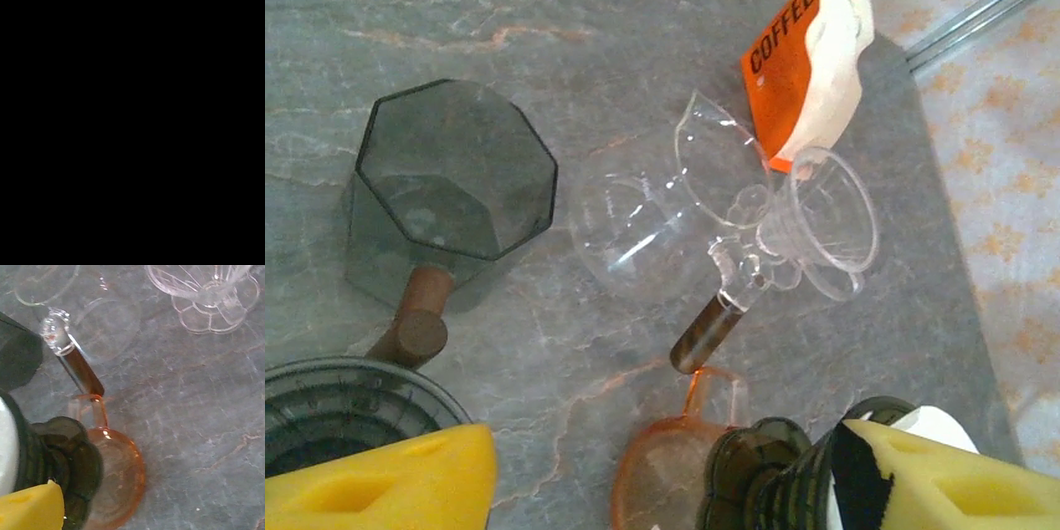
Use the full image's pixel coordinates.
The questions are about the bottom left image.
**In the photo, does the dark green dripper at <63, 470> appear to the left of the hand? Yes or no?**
Yes.

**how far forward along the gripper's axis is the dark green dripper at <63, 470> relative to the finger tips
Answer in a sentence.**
The remaining forward travel before the fingers are even with the dark green dripper at <63, 470> is 8.6 cm.

